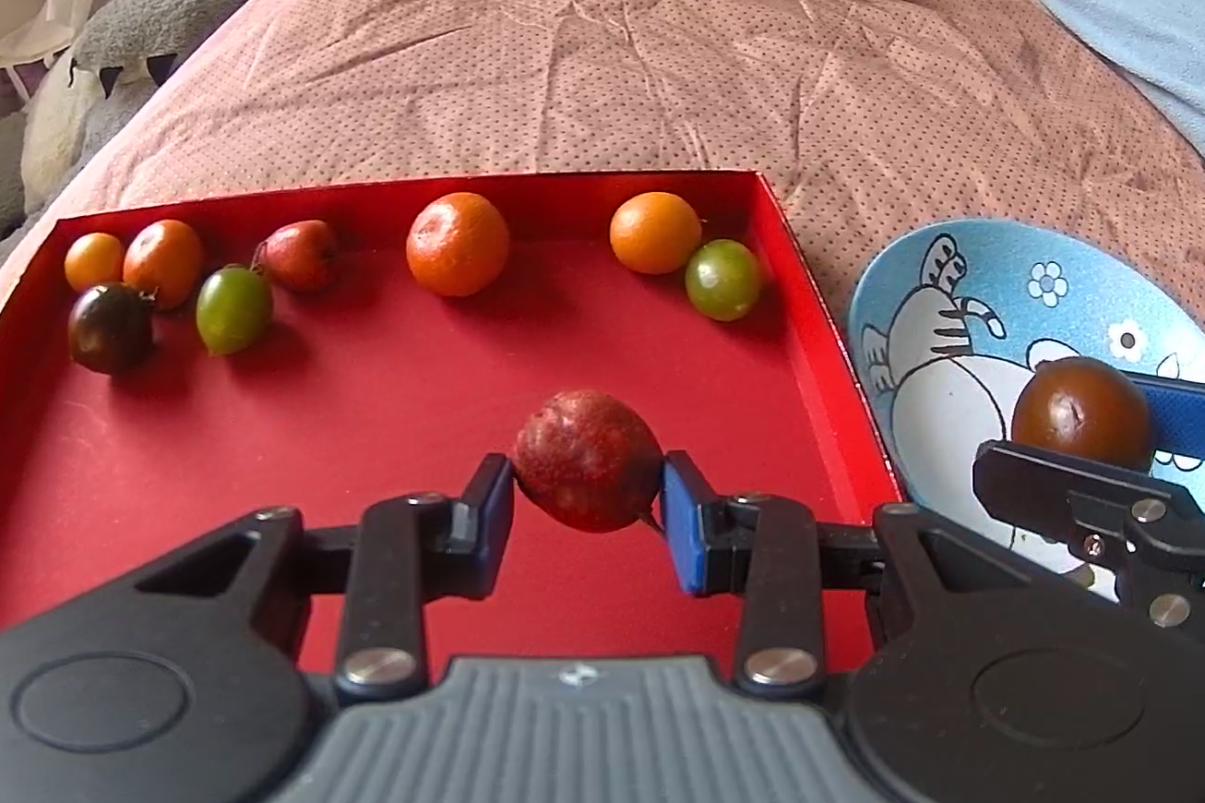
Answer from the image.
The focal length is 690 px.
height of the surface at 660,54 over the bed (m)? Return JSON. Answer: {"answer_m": 0.000}
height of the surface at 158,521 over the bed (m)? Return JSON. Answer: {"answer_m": 0.017}
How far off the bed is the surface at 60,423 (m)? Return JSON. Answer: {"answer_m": 0.018}
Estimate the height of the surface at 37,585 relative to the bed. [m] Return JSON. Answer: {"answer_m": 0.022}
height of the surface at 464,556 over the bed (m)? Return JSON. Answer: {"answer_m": 0.112}
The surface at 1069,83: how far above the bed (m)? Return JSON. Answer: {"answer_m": 0.000}
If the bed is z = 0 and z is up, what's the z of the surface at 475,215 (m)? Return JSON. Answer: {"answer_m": 0.042}
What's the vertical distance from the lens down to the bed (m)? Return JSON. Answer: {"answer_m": 0.220}
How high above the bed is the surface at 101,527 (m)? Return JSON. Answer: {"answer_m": 0.019}
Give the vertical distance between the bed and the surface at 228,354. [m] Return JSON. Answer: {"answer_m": 0.019}
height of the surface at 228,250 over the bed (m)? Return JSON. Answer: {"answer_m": 0.017}
